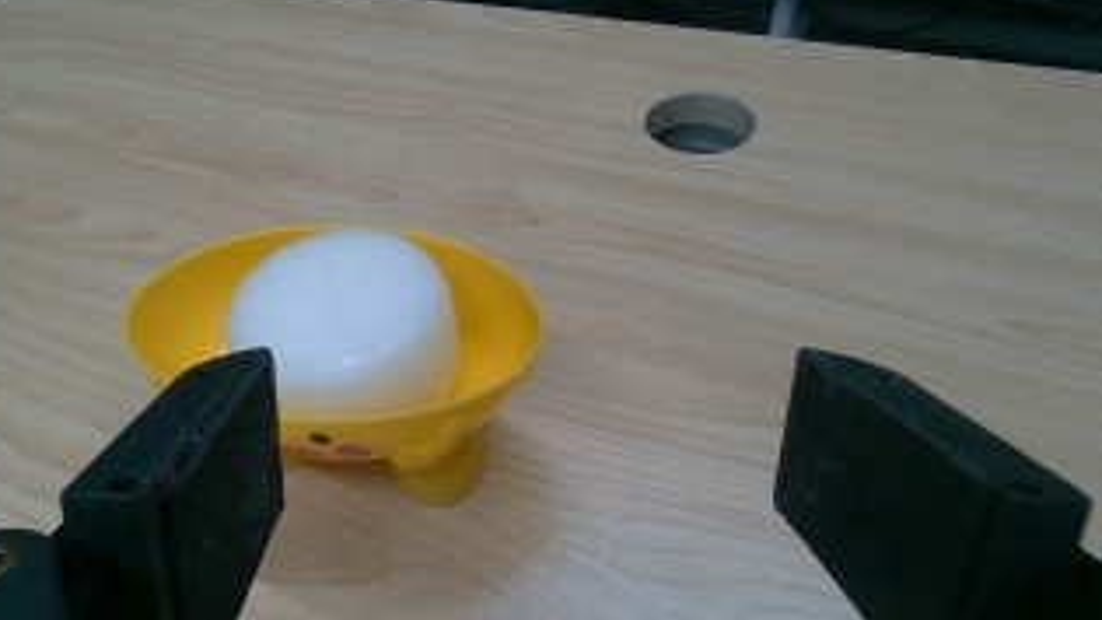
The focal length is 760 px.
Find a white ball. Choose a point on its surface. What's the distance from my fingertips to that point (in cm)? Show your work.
Where the fingertips would meet: at (527, 415), depth ≈ 11.2 cm
White ball: at (341, 302), depth ≈ 21.0 cm
Ahead = object depth − fingertip depth = 21.0 − 11.2 = 9.8 cm
Right of the fingertips ≈ -4.4 cm
Down from the fingertips ≈ -2.5 cm
Total distance = √(ahead² + right² + down²) = √(9.8² + (-4.4)² + (-2.5)²) = 11.0 cm
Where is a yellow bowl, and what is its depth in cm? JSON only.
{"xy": [425, 439], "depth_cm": 20.2}
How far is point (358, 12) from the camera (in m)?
0.466
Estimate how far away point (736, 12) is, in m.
1.808
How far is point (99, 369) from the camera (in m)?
0.296
